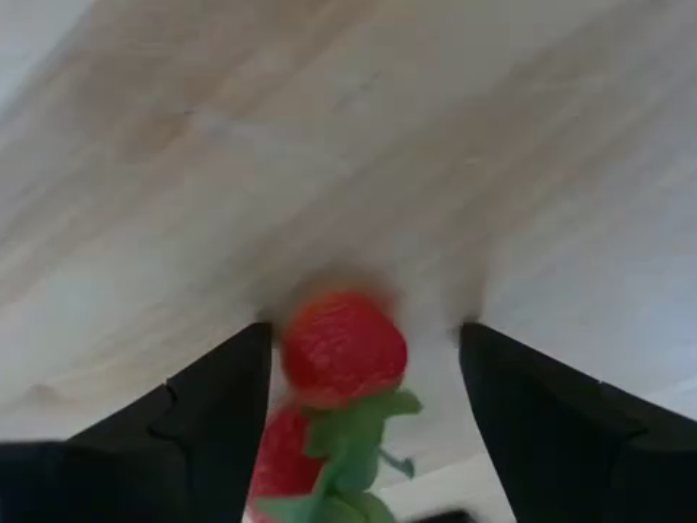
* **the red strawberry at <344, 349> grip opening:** 25 mm
